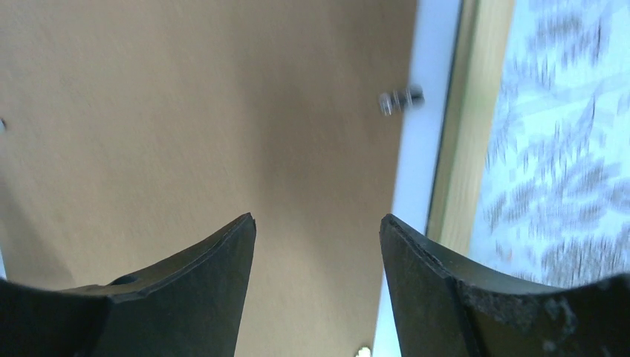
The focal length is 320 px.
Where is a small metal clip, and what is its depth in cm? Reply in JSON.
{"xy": [397, 100], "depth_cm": 17.1}
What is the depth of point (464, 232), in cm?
17.9
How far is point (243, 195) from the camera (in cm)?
20.2
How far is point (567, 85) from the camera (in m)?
0.160
